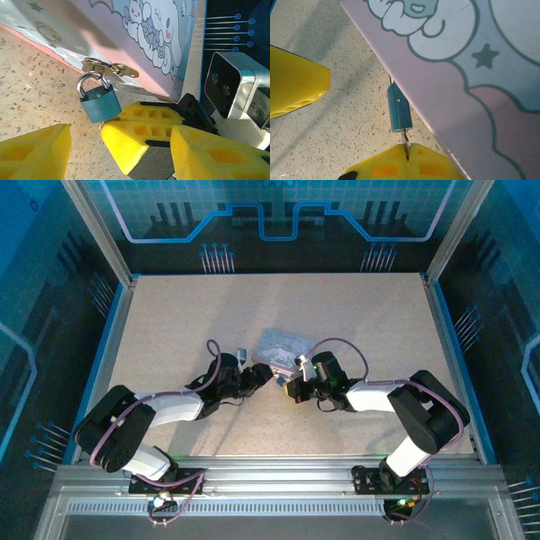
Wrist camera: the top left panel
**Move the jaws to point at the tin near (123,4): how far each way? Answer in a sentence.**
The end effector points straight at the tin near (123,4) after shifting 0.001 meters to the right and 0.056 meters up.

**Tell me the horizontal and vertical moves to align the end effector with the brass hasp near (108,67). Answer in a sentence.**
To face the brass hasp near (108,67) head-on, the hand should translate 0.008 meters to the left and 0.016 meters up.

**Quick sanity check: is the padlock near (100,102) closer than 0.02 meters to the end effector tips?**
nope

